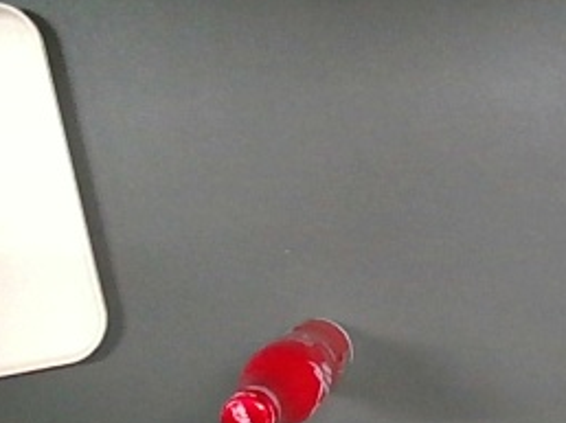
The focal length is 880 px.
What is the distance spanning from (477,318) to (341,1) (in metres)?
0.24

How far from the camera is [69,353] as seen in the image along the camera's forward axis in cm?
66.8

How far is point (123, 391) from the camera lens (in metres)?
0.67

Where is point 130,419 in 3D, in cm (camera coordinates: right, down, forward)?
(-11.0, 15.4, 66.5)

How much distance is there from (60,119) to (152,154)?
2.68 inches

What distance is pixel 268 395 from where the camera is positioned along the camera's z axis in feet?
1.55

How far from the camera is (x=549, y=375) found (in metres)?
0.59

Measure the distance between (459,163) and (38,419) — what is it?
0.36m

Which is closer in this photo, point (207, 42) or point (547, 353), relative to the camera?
point (547, 353)

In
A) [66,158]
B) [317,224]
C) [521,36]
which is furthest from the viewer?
[66,158]

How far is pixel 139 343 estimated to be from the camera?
65.9cm

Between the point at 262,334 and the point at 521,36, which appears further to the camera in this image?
the point at 262,334

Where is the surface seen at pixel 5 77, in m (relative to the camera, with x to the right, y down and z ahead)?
(-0.188, -0.091, 0.667)

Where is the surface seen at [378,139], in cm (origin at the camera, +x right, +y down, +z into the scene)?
(6.6, -5.0, 60.8)

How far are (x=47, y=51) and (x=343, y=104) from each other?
0.21 meters

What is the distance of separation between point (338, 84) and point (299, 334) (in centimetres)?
17.5

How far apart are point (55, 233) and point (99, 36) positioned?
143 mm

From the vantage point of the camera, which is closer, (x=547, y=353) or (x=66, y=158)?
(x=547, y=353)

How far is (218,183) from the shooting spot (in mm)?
637

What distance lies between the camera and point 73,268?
0.67 m

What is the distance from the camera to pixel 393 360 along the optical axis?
613 millimetres

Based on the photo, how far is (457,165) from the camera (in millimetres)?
595

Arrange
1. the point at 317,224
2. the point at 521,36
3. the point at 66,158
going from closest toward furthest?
the point at 521,36
the point at 317,224
the point at 66,158
